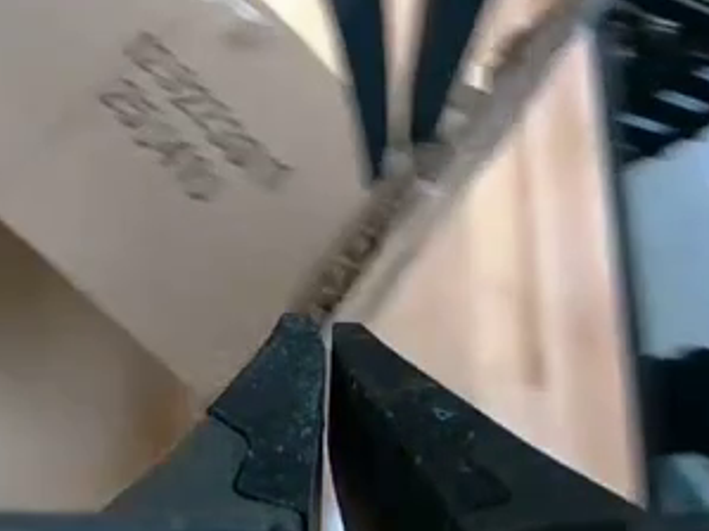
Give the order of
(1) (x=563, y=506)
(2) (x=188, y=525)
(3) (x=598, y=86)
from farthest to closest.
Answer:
(3) (x=598, y=86), (1) (x=563, y=506), (2) (x=188, y=525)

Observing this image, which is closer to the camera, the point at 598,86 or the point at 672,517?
the point at 672,517

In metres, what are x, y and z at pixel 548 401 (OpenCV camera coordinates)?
(0.107, 0.076, 0.457)

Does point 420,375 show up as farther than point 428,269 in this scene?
No

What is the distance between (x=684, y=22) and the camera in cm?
65.2

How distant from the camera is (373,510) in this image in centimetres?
8.2

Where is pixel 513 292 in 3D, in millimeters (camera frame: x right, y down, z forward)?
(91, 15, 468)

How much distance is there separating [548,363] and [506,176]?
0.117 metres

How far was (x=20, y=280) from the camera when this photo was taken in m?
0.324

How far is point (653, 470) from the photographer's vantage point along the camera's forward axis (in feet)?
1.571

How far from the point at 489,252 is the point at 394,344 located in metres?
0.092

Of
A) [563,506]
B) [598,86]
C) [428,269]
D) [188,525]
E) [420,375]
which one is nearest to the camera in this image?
[188,525]

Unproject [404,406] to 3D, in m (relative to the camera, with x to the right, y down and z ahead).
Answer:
(0.005, 0.014, 0.079)

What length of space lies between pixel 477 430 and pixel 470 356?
36.8 centimetres

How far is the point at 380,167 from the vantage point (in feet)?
0.558

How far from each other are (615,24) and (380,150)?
1.643ft

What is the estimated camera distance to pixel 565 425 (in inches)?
18.02

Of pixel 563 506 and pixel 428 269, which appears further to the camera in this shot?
pixel 428 269

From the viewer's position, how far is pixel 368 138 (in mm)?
167

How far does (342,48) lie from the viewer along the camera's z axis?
0.157 metres

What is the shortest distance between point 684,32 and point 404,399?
0.670 metres

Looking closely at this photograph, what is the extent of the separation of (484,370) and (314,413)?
1.221ft

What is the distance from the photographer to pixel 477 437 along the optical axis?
7.3 cm
